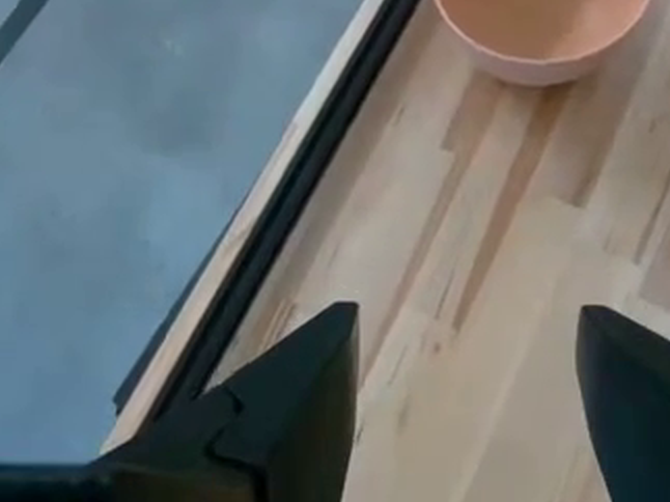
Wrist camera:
### So how far is the point at <104, 216> from the point at <98, 175> in m?
0.11 meters

### Next: the point at <115, 318> or the point at <422, 158>, which is closer to the camera?
the point at <422, 158>

### Which one is more distant from the lens: the point at <548, 150> or the point at <266, 44>?
the point at <266, 44>

### Give me the depth of the point at <98, 175>. Measure in m.
1.59 meters

